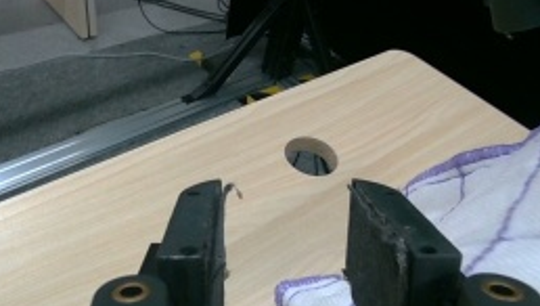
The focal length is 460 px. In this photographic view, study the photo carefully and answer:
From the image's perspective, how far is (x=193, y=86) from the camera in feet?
4.816

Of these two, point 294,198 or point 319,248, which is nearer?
point 319,248

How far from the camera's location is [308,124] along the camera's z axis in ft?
1.459

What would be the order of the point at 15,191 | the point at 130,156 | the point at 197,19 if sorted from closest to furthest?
the point at 130,156 → the point at 15,191 → the point at 197,19

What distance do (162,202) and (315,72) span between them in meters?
1.341

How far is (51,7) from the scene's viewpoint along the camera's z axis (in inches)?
64.26

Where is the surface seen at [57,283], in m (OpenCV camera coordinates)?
(-0.135, 0.083, 0.277)

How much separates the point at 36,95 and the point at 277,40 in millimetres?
744

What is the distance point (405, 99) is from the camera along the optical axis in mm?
510

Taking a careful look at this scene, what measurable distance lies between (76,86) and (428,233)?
142.6cm

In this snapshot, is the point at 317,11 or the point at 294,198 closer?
the point at 294,198

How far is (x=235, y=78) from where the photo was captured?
152.5 centimetres

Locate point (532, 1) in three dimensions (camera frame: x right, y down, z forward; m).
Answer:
(0.097, -0.056, 0.176)

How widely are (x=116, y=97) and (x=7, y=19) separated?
21.25 inches

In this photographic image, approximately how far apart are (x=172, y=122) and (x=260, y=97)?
0.324m

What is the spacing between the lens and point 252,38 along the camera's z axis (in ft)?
4.611

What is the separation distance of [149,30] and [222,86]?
0.404 metres

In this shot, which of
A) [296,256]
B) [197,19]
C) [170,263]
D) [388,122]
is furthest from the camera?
[197,19]

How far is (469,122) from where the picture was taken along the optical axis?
50.4cm

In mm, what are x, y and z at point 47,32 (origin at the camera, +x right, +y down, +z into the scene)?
(-749, -403, 1520)

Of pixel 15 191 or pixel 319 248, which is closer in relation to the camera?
pixel 319 248

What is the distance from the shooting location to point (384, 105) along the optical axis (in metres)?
0.493

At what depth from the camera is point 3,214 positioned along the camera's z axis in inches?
11.99
